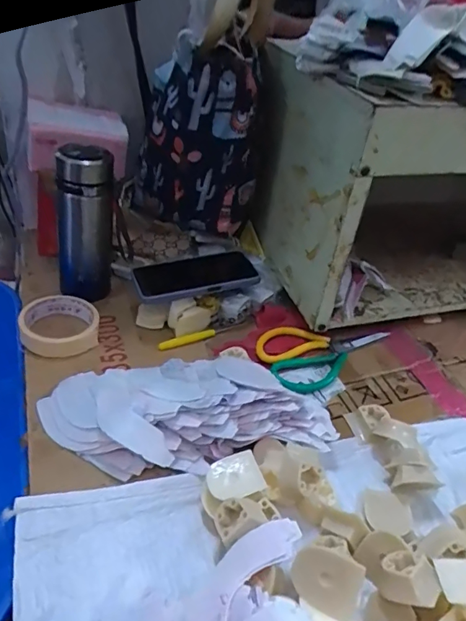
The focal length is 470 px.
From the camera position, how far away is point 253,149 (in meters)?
0.62

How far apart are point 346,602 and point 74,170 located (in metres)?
0.52

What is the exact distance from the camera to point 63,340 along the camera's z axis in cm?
55.4

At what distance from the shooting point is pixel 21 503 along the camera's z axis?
1.335ft

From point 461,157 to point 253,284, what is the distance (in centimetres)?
28.7

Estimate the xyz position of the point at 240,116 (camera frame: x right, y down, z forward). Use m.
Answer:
(0.009, -0.236, 0.572)

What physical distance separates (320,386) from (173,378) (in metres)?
0.18

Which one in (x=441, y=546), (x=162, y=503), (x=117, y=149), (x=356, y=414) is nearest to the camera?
(x=441, y=546)

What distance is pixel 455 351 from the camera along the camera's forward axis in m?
0.66

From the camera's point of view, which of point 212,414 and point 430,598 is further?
point 212,414

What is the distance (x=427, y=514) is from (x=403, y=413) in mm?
123

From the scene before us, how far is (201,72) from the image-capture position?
0.52 m

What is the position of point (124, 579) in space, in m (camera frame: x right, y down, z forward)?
(-0.088, 0.217, 0.378)

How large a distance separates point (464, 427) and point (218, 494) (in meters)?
0.31

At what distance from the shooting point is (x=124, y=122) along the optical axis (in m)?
0.66

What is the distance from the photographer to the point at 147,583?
0.37 m

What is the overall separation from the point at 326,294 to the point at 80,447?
325 millimetres

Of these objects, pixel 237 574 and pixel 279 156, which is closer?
pixel 237 574

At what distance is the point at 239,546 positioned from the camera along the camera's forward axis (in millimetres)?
376

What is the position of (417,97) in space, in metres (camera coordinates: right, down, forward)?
(0.178, -0.206, 0.455)

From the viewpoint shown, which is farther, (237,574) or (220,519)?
(220,519)

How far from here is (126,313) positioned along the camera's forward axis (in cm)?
66.7

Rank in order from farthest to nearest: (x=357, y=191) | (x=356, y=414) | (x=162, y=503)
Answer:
(x=356, y=414), (x=357, y=191), (x=162, y=503)
